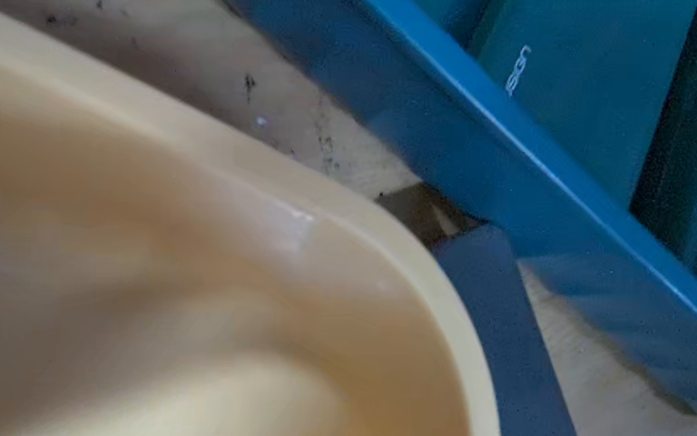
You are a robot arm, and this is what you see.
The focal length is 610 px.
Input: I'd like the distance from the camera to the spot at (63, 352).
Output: 0.149 meters
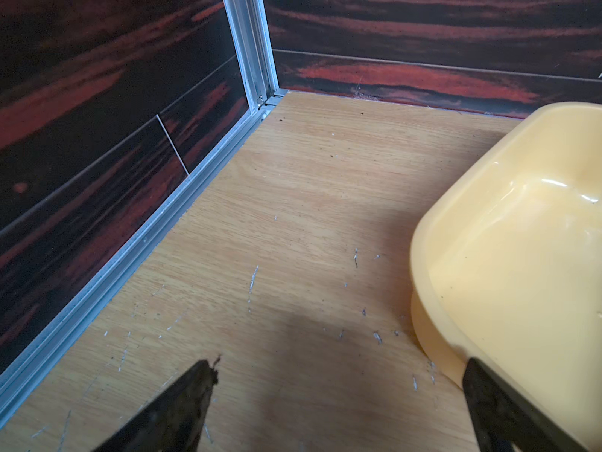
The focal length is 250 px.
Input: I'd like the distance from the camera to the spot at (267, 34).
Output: 0.371 meters
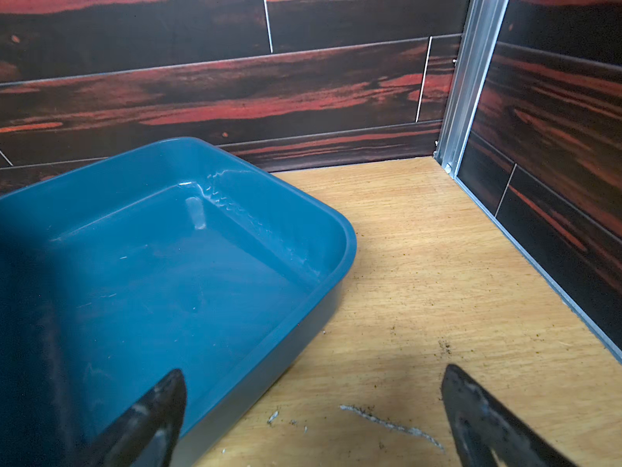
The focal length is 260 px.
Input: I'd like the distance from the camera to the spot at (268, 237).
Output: 0.288 meters
